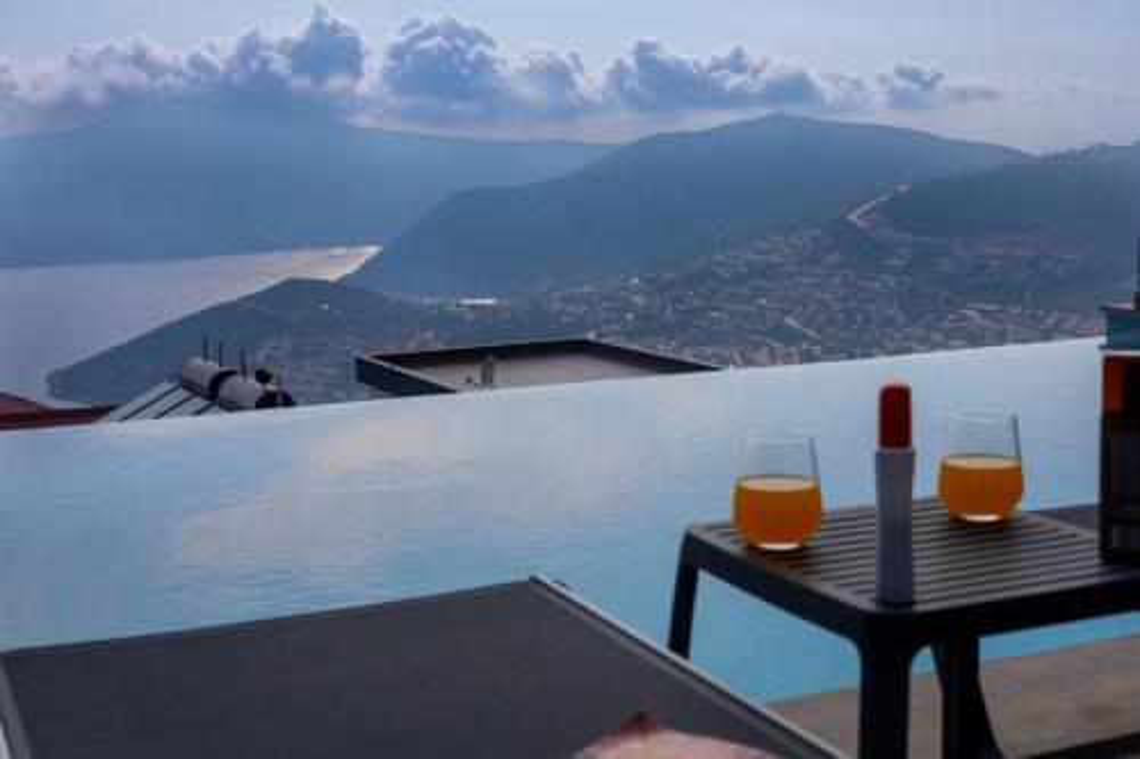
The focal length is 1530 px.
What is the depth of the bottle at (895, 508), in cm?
125.5
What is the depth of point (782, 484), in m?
1.45
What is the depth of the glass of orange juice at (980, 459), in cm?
154.4
